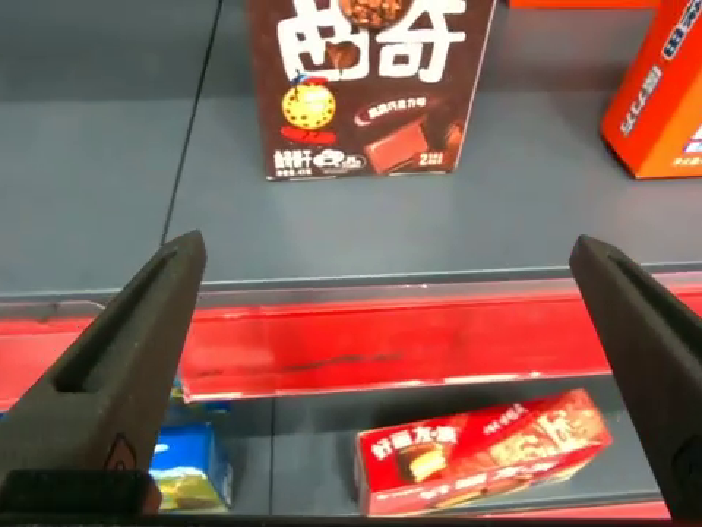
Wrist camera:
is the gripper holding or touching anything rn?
no, nothing
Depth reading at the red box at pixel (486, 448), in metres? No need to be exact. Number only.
0.43
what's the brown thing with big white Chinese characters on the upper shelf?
a box of chocolate cookies
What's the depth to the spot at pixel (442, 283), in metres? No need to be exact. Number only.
0.19
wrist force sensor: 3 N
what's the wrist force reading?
The wrist force sensor reads 3 N.
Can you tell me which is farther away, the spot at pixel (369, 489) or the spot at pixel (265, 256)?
spot at pixel (369, 489)
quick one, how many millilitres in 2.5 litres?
2500 mL
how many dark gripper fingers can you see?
There are two gripper fingers in view.
